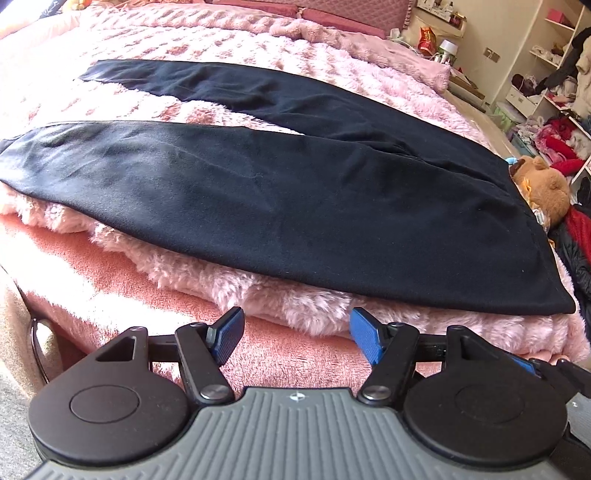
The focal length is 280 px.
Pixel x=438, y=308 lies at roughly 243 millimeters from the camera.
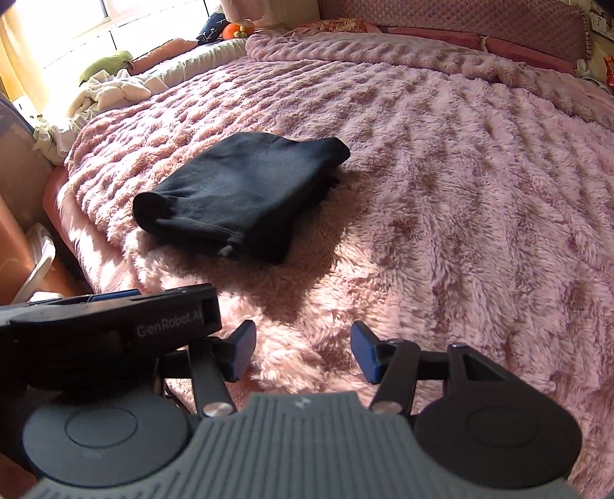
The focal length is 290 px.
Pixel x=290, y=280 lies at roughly 285 millimeters from the camera.
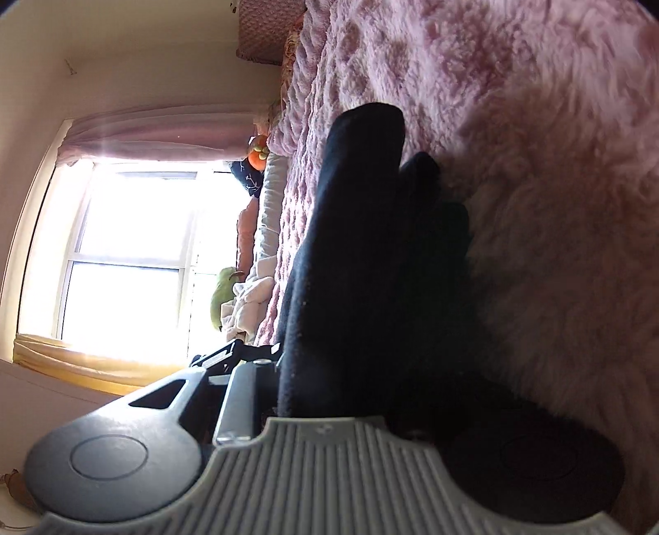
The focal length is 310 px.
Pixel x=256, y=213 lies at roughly 1701 millimeters from the camera.
